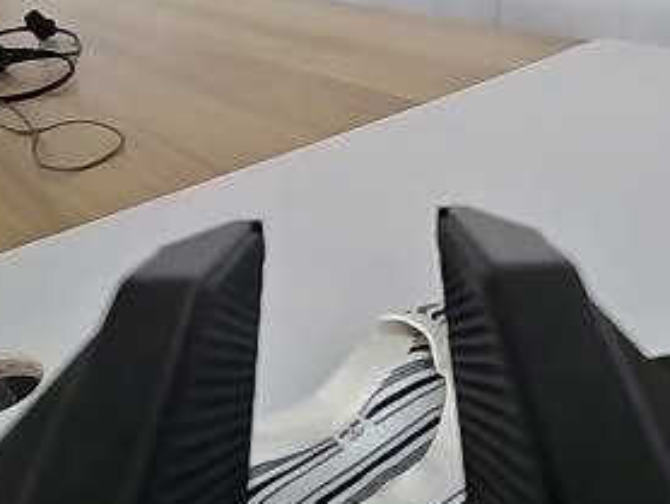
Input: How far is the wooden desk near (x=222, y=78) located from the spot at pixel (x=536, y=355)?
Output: Estimated: 0.843 metres.
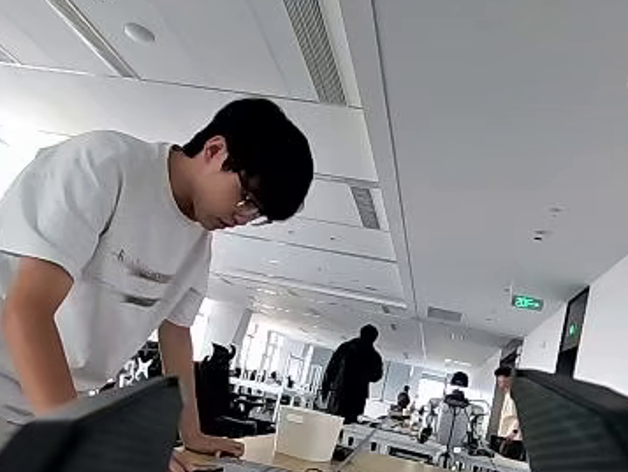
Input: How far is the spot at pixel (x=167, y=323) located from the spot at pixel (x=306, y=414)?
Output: Estimated: 0.436 metres.
